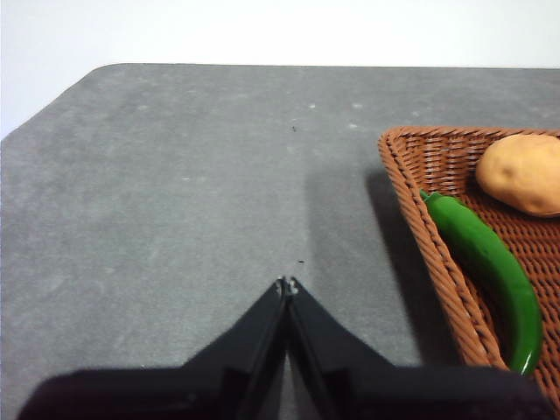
lens-to-green pepper near [486, 267] distance (cm) = 25.7
depth of pixel [464, 231] (cm) = 27.6
viewer distance to pixel [24, 31] (cm) = 67.4
pixel [361, 164] distance from viewpoint (cm) = 43.5
point-to-point distance pixel [24, 31]–the green pepper near [486, 267] (cm) = 78.8
pixel [165, 94] z-depth (cm) = 59.2
